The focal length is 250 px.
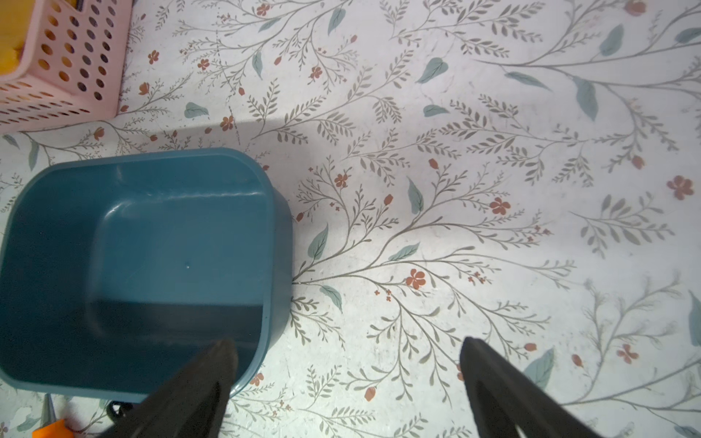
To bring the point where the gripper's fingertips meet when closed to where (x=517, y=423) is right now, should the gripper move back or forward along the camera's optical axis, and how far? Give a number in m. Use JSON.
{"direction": "back", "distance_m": 0.025}

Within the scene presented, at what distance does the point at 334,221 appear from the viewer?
23.0 centimetres

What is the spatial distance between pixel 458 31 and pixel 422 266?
0.703 ft

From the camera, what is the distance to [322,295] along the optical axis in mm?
221

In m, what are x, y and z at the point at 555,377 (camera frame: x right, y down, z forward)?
(0.155, 0.114, 0.182)

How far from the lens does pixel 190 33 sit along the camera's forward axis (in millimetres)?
298

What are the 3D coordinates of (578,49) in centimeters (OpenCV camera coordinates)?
(20.4, -13.7, 21.6)

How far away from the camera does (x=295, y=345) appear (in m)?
0.218

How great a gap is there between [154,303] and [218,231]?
0.308 ft

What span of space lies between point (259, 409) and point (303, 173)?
203mm

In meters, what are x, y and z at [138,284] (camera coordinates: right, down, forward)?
(-0.216, 0.067, 0.253)

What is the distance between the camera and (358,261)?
0.221 meters

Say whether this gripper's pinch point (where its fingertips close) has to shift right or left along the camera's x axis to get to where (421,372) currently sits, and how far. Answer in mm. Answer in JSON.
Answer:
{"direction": "right", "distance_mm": 59}

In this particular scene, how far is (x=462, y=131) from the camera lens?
0.223 meters

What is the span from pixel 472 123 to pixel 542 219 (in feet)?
0.312

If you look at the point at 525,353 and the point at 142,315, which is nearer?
the point at 525,353

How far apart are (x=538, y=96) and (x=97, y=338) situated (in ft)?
1.559

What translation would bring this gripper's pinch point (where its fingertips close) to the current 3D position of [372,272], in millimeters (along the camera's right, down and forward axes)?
(21, -3, 122)

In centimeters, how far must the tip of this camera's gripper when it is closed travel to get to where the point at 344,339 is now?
12.7

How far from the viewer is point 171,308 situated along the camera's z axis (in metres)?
0.243

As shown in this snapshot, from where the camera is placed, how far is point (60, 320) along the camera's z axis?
0.232 m

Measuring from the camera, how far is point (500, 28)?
0.761 feet

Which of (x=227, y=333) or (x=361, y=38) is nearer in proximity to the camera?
(x=227, y=333)

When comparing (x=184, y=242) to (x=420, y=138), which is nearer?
(x=420, y=138)

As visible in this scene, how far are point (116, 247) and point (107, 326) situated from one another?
0.247 feet
